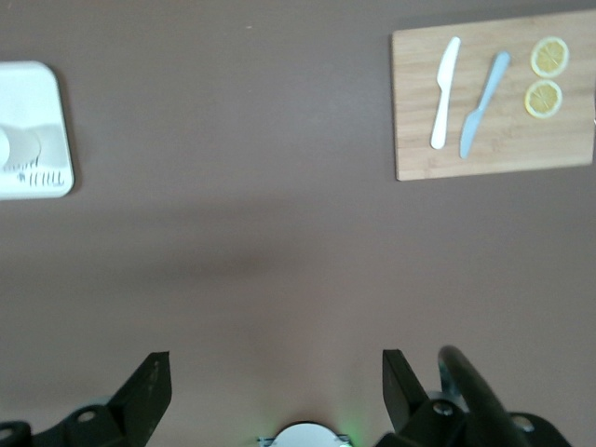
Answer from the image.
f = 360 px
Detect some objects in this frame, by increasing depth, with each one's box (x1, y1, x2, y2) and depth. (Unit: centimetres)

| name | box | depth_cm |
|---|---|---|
| light blue knife | [460, 51, 510, 159] | 57.8 |
| lemon slice | [531, 36, 569, 78] | 58.3 |
| white knife | [431, 36, 461, 149] | 58.5 |
| lemon slice | [524, 80, 562, 118] | 59.5 |
| white plastic tray | [0, 61, 74, 200] | 60.3 |
| wooden cutting board | [392, 9, 596, 181] | 60.8 |

